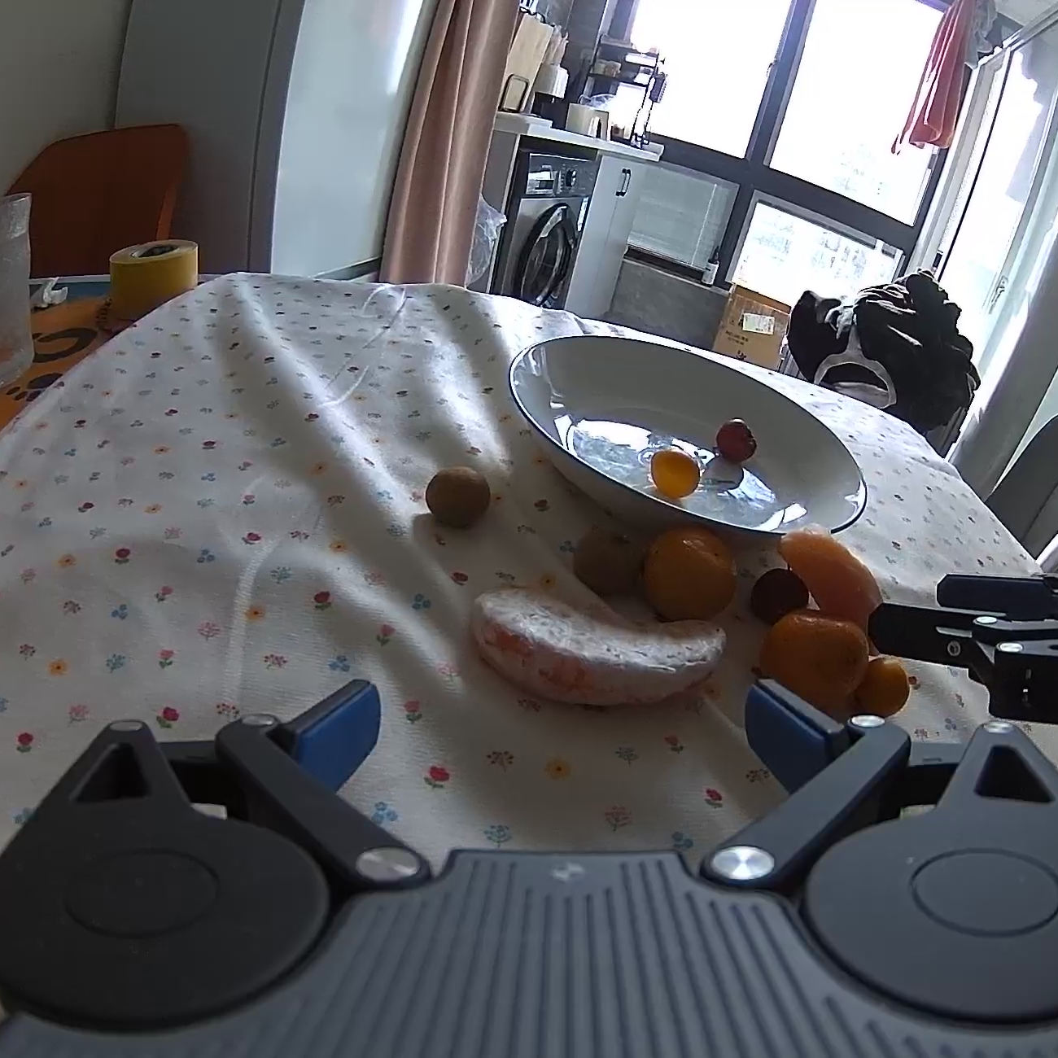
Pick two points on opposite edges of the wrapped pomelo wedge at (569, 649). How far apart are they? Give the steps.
Real size ≈ 8.2 cm
Opposite edges: (472, 632), (708, 675)
Size in pixels = √((708 - 472)² + (675 - 632)²) = 240 px
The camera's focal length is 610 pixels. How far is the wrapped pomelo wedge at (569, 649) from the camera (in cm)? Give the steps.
Depth = focal length × real size / size in pixels = 610 × 8.2 / 240 = 20.8 cm
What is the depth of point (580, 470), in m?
0.26
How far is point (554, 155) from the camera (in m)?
1.53
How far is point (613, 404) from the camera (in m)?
0.37
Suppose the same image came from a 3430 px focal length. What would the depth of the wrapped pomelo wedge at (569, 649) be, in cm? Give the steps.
Depth = focal length × real size / size in pixels = 3430 × 8.2 / 240 = 117.2 cm
